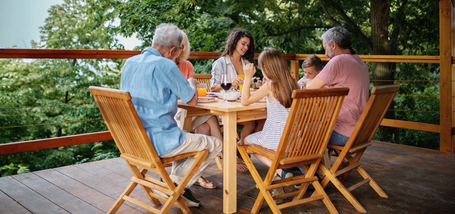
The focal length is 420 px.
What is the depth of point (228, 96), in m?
3.00
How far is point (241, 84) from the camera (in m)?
3.43
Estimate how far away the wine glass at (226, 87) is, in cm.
304.5
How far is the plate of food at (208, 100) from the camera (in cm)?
303.6
